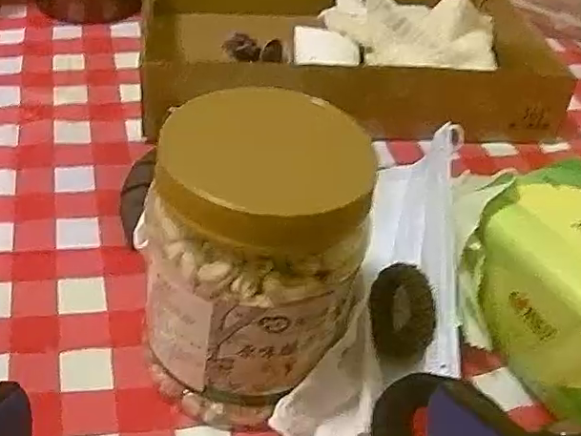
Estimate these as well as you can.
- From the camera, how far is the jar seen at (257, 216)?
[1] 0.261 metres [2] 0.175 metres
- 1
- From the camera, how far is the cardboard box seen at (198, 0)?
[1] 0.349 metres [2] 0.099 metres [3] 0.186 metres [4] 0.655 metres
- 4
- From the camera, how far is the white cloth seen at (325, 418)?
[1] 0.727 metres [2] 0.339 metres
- 2
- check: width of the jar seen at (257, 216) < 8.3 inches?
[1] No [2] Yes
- 2
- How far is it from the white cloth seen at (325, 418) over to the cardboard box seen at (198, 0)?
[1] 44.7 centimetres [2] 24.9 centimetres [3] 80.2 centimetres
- 1
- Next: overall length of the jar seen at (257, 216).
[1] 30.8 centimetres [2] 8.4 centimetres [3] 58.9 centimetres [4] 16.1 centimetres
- 4
